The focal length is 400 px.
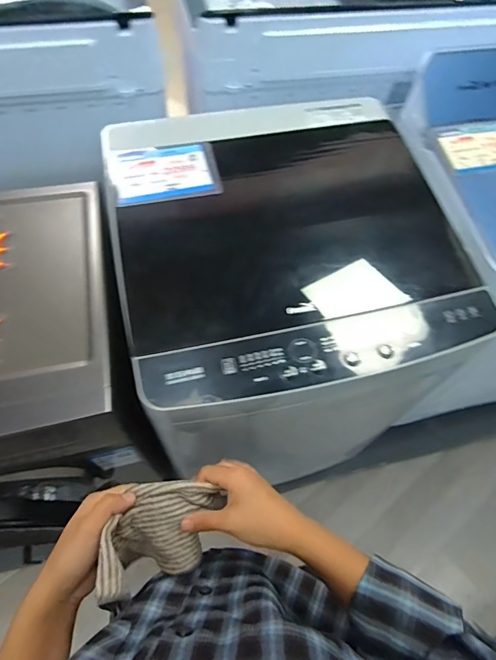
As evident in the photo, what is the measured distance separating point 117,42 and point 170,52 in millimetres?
552

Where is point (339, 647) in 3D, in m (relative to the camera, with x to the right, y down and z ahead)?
(0.065, 0.227, 0.288)

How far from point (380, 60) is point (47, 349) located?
3.054 ft

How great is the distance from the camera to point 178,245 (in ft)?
1.923

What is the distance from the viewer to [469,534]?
1.388m

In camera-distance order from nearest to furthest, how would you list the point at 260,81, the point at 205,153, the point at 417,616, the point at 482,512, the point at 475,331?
1. the point at 417,616
2. the point at 475,331
3. the point at 205,153
4. the point at 260,81
5. the point at 482,512

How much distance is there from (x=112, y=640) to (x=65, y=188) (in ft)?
2.210

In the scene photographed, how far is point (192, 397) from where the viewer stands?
494 mm

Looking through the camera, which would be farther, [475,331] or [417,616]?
[475,331]

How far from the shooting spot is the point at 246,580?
0.384 meters

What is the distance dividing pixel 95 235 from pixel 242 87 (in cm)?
48.4

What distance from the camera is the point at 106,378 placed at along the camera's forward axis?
534mm

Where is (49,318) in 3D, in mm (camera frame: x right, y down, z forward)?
(-279, -16, 566)

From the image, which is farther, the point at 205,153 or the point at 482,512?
the point at 482,512

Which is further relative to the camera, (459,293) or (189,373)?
(459,293)

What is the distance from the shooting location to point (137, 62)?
81.0cm

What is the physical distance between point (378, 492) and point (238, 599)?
1265mm

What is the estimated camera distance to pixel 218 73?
83.5 cm

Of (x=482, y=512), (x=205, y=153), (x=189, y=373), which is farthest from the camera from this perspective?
(x=482, y=512)

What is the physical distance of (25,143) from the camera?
90.8 centimetres

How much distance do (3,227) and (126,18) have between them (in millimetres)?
452

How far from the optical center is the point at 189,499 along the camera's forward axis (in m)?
0.419

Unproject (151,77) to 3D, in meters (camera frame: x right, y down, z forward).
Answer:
(-0.203, -0.532, 0.847)
